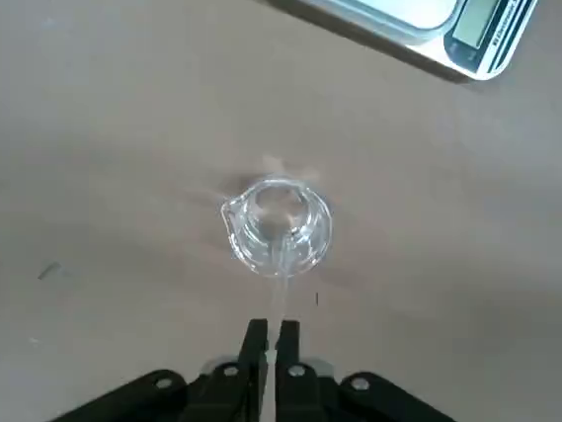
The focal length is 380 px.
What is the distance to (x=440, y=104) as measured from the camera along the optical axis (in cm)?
27.8

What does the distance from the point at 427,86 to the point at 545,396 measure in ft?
0.958

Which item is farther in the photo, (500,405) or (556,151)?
(500,405)

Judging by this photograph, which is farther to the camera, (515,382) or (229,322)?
(515,382)

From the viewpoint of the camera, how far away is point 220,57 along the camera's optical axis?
0.879ft

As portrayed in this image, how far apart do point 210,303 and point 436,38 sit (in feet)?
0.813

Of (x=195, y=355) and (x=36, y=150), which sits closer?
(x=36, y=150)

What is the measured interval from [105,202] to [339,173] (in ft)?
0.565

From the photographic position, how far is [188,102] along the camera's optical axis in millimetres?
272

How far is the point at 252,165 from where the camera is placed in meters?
0.282

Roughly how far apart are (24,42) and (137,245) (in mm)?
155

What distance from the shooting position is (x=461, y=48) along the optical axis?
0.832 feet

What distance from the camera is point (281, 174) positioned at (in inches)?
11.16

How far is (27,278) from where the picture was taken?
29.0 cm

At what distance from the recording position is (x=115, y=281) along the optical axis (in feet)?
0.962

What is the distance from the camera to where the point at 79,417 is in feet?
0.296

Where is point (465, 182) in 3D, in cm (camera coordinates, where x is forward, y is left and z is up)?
(29.0, -14.3, 2.2)

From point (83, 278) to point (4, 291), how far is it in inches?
2.31

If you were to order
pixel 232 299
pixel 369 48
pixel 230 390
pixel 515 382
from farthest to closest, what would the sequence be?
1. pixel 515 382
2. pixel 232 299
3. pixel 369 48
4. pixel 230 390

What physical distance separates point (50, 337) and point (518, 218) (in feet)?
1.240

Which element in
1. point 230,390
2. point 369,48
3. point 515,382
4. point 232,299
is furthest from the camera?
point 515,382

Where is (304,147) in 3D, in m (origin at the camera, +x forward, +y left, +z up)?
(0.281, -0.018, 0.046)

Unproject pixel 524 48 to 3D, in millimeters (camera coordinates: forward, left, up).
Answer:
(273, -179, 119)
